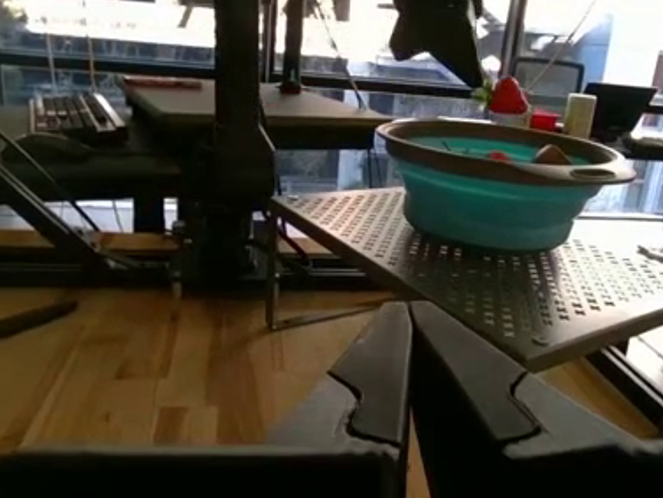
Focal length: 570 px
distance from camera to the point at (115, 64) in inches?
Around 124.6 in.
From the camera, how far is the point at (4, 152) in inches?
Around 29.3 in.
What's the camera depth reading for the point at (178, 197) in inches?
Around 37.4 in.
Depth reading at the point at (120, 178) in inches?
Around 35.7 in.
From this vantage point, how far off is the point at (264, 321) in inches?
Around 23.9 in.
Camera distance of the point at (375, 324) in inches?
Around 3.7 in.
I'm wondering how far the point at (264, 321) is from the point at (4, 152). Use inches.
Around 16.8 in.
